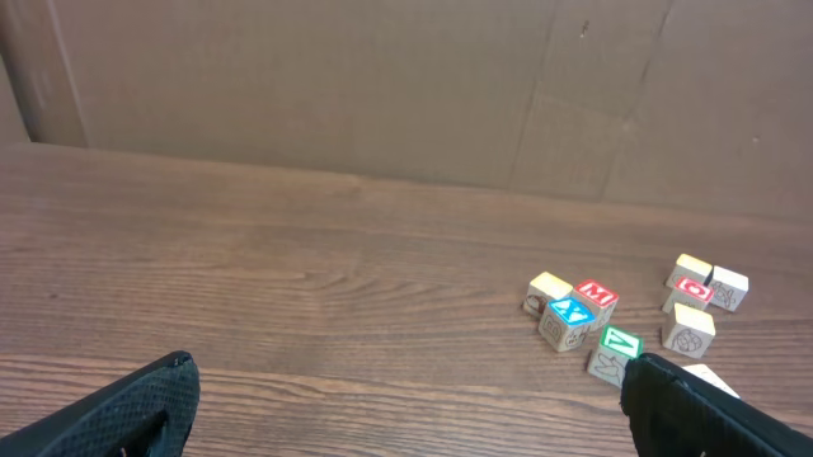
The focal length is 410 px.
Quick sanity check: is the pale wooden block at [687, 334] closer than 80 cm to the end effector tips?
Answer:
yes
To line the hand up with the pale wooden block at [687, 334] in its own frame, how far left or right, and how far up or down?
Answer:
right: 23.8 cm and down: 16.1 cm
